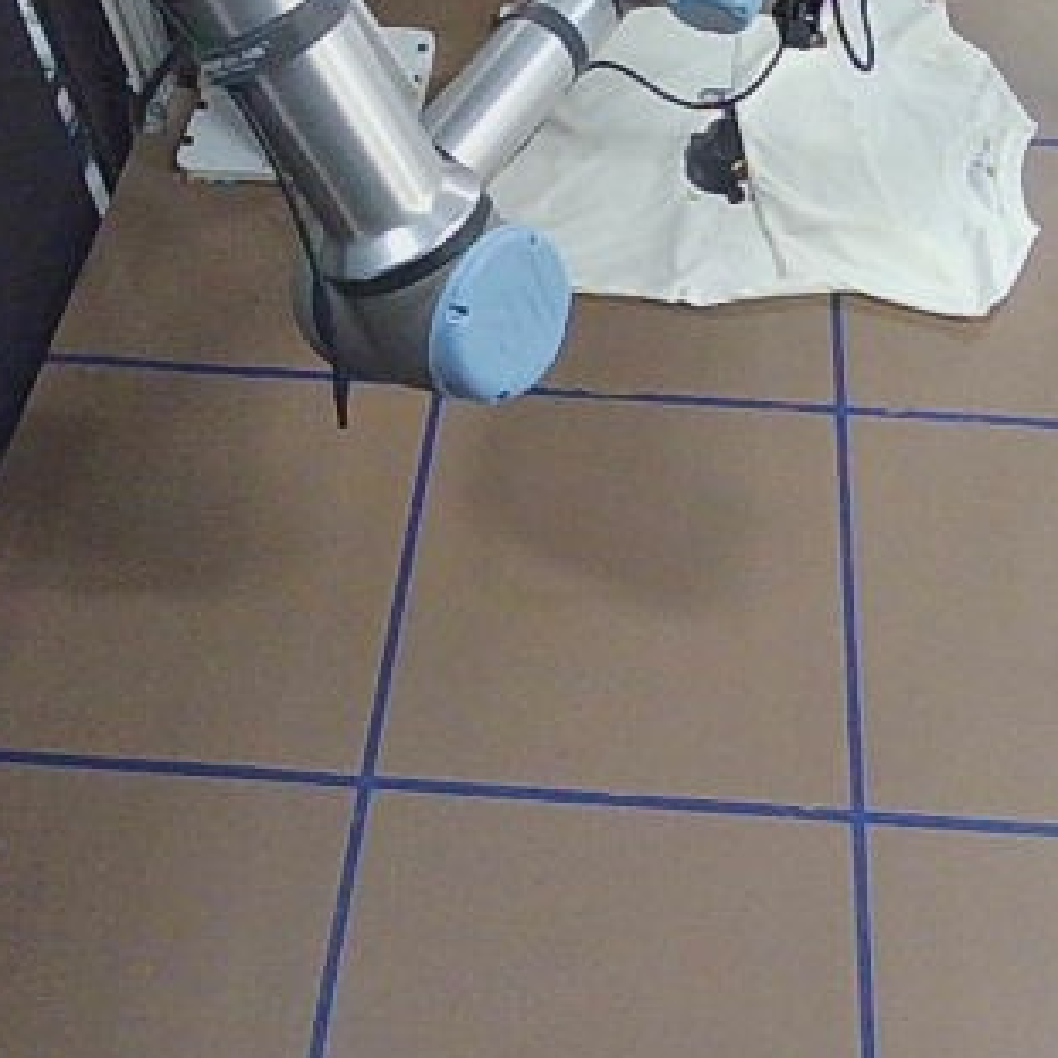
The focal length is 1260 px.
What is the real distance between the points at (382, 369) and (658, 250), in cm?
57.6
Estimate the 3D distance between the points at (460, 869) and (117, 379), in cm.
60.9
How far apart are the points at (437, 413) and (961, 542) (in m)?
0.513
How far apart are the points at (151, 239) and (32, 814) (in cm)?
62.4
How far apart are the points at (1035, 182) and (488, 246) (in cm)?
87.7
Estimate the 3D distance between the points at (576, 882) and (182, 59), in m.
1.001
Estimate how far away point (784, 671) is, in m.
1.080
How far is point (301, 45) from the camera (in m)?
0.682
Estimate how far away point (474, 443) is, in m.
1.216
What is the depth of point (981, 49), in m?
1.548
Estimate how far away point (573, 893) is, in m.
0.971
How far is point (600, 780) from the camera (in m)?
1.022
